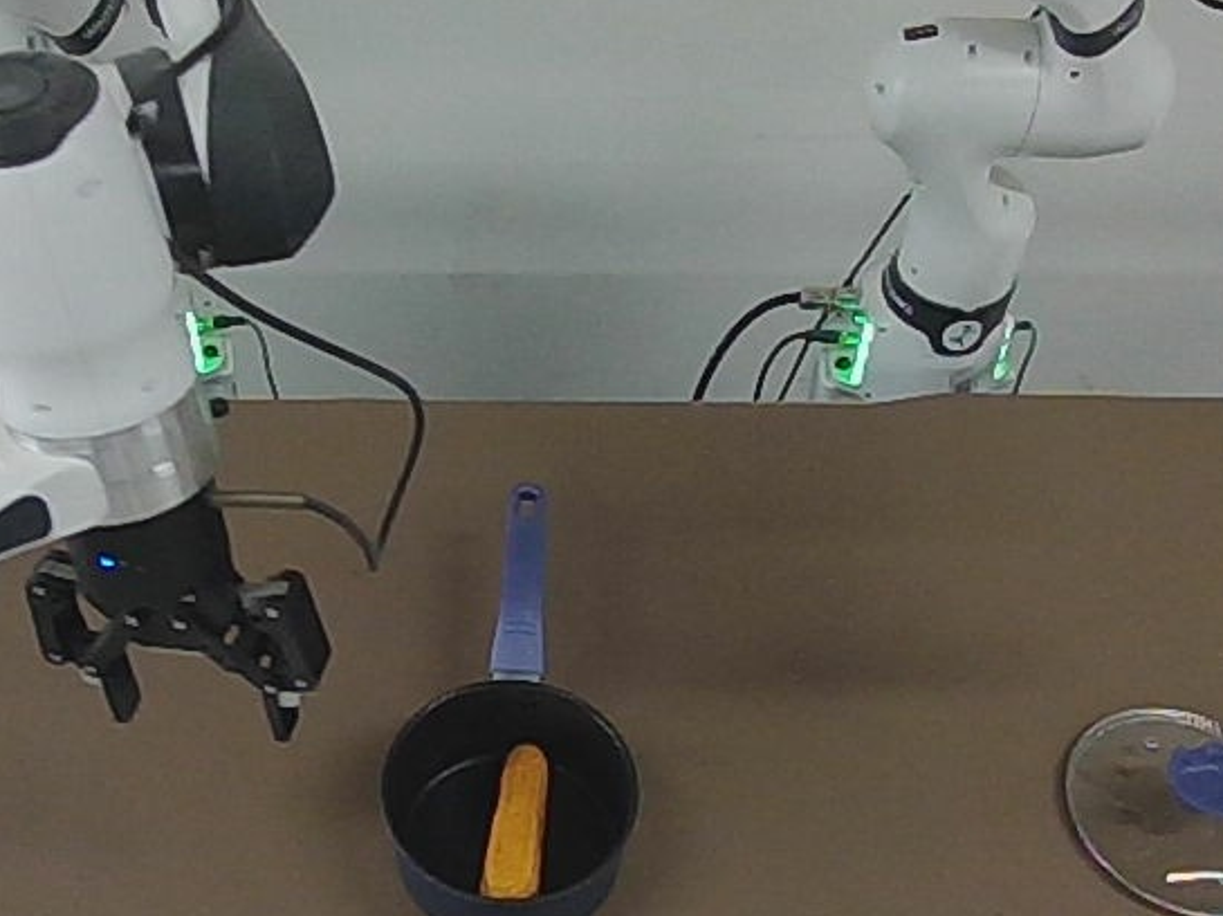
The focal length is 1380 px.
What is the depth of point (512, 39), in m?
1.64
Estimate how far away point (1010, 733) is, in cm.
103.7
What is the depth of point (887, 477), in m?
1.20
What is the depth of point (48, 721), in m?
1.04
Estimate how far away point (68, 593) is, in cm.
69.9
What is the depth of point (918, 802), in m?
1.00
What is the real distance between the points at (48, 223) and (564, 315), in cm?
154.2
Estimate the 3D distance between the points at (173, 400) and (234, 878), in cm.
46.5
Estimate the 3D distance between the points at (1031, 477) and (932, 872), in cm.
40.3
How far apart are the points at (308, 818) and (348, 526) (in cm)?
27.7
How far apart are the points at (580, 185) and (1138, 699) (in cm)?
107.1
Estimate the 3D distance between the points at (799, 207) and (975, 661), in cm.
98.0
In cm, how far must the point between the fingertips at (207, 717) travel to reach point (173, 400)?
22.0
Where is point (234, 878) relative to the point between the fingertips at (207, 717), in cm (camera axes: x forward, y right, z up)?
21.2, -2.6, -12.3
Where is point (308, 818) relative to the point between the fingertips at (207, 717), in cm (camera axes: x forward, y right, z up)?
23.7, 2.2, -8.4
